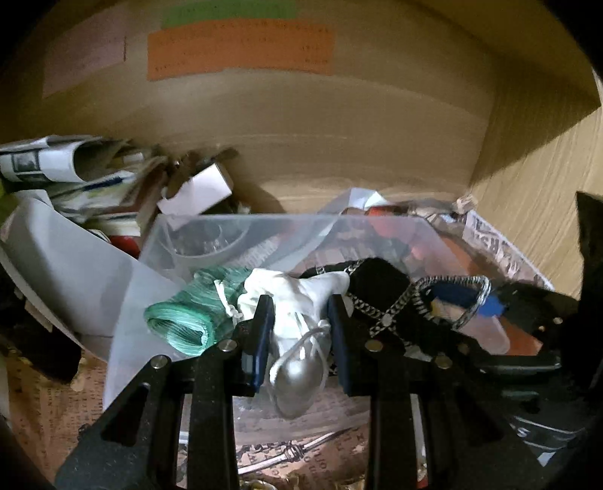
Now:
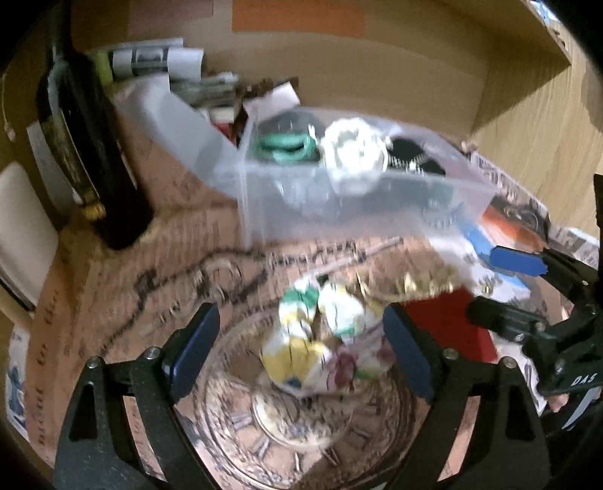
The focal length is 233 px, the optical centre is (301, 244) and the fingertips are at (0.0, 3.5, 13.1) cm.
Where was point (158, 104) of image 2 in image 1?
[43, 228]
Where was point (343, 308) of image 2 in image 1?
out of view
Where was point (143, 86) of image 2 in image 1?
[25, 206]
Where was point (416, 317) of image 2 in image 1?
out of view
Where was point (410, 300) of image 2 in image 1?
out of view
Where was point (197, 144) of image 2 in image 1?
[98, 277]
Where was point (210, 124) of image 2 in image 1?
[111, 244]
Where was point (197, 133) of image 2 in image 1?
[95, 263]
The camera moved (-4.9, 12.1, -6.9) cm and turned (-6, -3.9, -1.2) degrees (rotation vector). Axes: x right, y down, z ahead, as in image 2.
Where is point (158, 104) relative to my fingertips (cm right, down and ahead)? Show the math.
In image 1: (43, 228)
Lens distortion: too large to triangulate
Depth by eye ≈ 17.6 cm
Right of the camera ≈ -14.9 cm
Down from the camera ≈ -14.6 cm
Offset = (right, down, depth) - fingertips = (-14.9, -14.6, 17.6) - (0.0, 3.5, 13.1) = (-14.9, -18.1, 4.5) cm
Would closing now pinch that exact spot? no
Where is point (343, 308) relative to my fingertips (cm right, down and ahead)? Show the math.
In image 1: out of view, so can't triangulate
Depth by eye ≈ 14.2 cm
Right of the camera ≈ 2.7 cm
Down from the camera ≈ 4.1 cm
Offset = (right, down, depth) - fingertips = (2.7, 4.1, 14.2) - (0.0, 3.5, 13.1) = (2.7, 0.6, 1.1) cm
Would closing now pinch that exact spot? maybe
